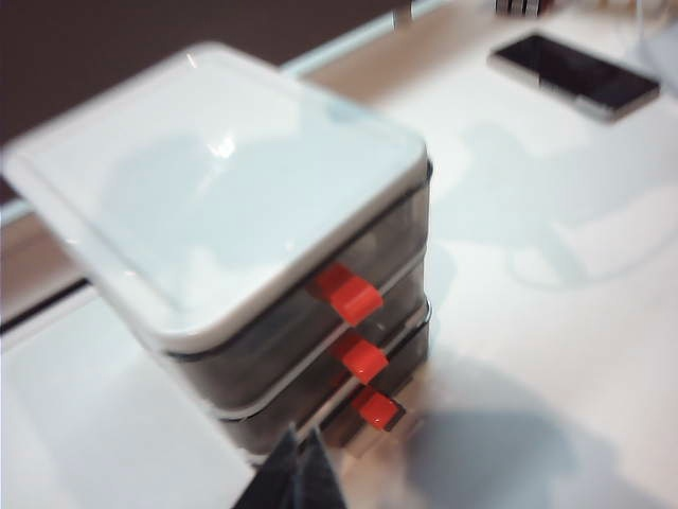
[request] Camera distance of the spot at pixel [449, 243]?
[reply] 0.371 m
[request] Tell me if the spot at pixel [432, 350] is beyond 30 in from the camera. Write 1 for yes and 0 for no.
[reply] 0
